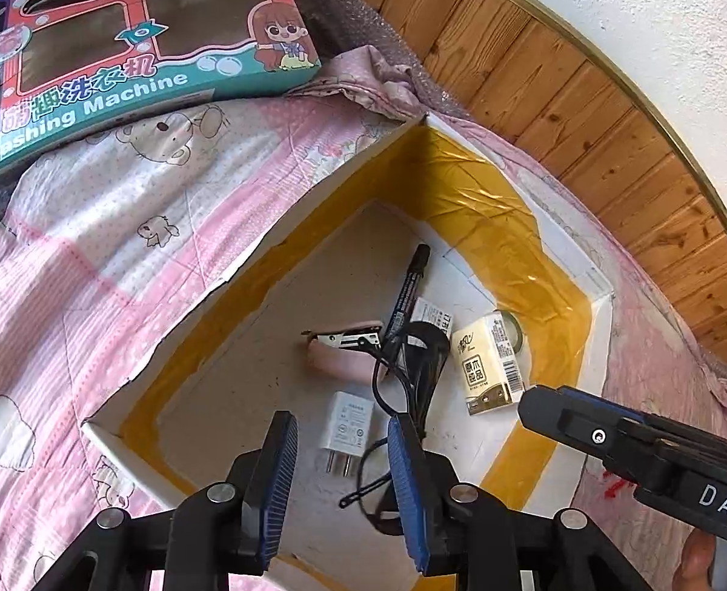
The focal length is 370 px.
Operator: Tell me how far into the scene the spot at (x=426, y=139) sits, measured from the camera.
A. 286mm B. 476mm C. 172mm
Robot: A. 286mm
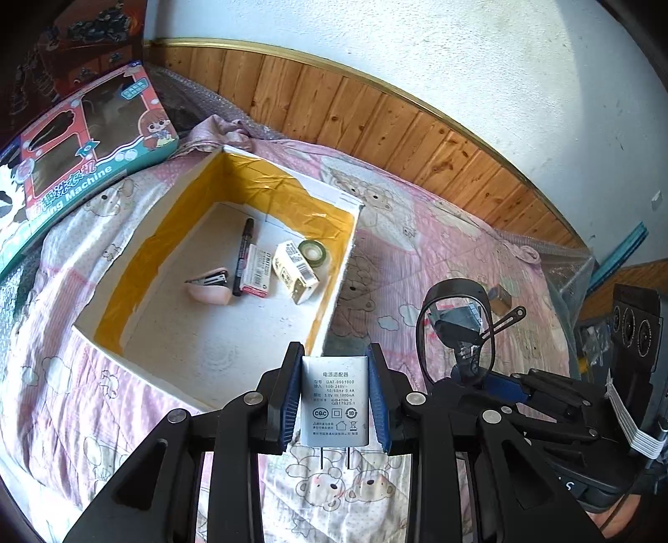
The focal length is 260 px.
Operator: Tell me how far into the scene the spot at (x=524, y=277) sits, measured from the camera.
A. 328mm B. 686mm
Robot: B. 686mm
